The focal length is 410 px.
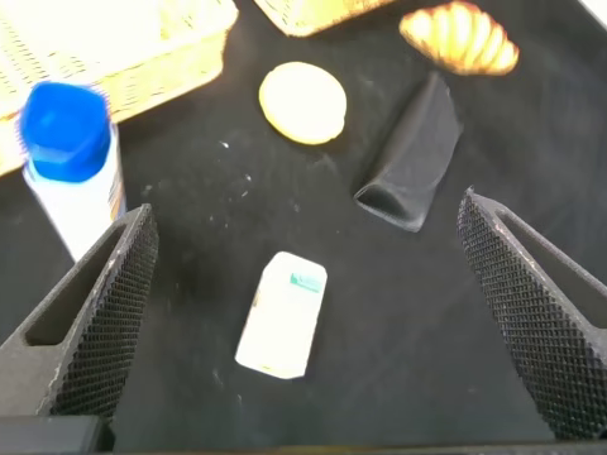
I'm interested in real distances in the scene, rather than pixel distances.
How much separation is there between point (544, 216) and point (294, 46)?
1.084ft

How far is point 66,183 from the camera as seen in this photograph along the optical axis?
0.527 ft

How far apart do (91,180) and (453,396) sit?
0.318 m

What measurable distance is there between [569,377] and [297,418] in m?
0.246

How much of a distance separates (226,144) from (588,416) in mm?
330

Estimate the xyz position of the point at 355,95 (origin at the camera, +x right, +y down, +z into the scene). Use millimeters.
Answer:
(56, -142, 442)

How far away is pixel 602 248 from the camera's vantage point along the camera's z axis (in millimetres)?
473

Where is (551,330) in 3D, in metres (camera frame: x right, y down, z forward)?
(0.050, 0.021, 0.085)

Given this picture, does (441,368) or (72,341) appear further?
(441,368)

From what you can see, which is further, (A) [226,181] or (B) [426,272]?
(B) [426,272]

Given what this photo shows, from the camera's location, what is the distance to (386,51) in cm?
48.9

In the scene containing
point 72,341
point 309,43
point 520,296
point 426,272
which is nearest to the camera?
point 72,341

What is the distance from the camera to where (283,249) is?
343mm

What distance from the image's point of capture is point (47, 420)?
58 mm

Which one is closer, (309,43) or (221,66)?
(221,66)

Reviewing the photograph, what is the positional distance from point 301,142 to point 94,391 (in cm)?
33.6

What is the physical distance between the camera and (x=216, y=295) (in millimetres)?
311

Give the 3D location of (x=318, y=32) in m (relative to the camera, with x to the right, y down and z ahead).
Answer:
(0.016, -0.221, 0.462)

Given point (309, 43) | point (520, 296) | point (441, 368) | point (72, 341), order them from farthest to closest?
point (309, 43) → point (441, 368) → point (520, 296) → point (72, 341)

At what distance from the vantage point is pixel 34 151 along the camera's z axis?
0.484ft

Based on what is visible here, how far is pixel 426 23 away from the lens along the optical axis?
0.490 meters

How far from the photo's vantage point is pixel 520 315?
0.316 feet

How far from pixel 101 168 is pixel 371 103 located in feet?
1.104
